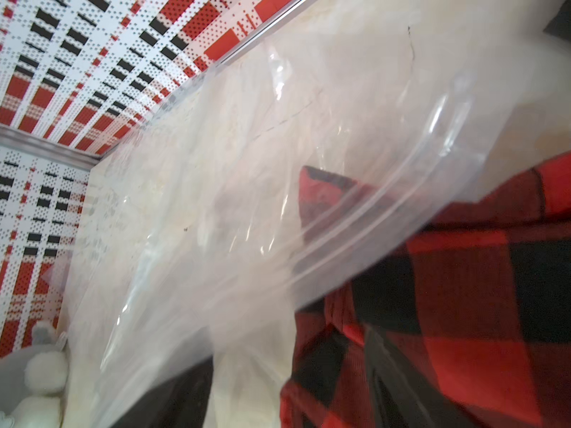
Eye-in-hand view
1. please estimate depth for point (x=53, y=100)
A: 47.9 centimeters
B: 227.1 centimeters
C: 494.5 centimeters
D: 104.3 centimeters
A: 47.9 centimeters
2. please estimate depth for point (x=193, y=411)
A: 4.4 centimeters
B: 8.1 centimeters
B: 8.1 centimeters
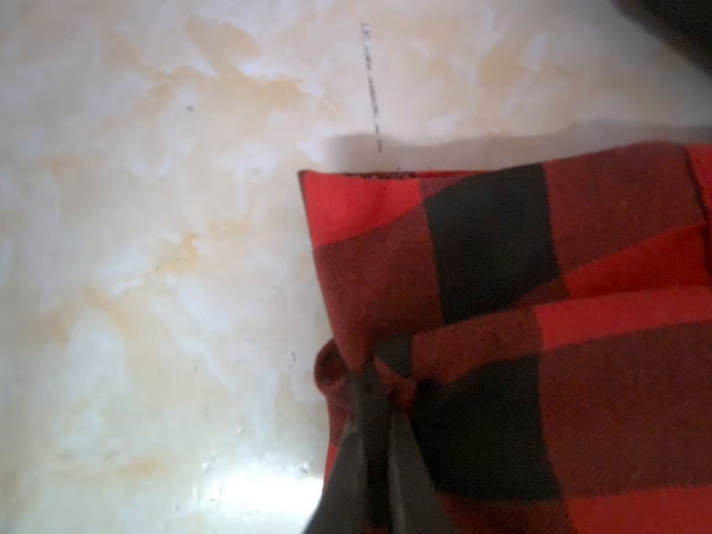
3. please estimate depth for point (x=350, y=48)
A: 10.9 centimeters
B: 5.2 centimeters
C: 2.4 centimeters
D: 23.2 centimeters
A: 10.9 centimeters
4. please estimate depth for point (x=650, y=28)
A: 9.6 centimeters
B: 15.6 centimeters
A: 9.6 centimeters
